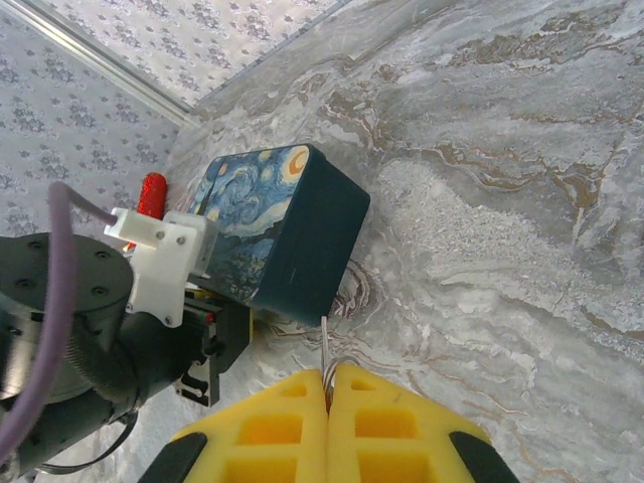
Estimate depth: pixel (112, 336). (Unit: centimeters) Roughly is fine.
18 cm.
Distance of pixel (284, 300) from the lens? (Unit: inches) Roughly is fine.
11 in.
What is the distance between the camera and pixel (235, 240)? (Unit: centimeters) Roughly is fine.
31 cm.
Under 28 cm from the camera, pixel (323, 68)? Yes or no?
No.
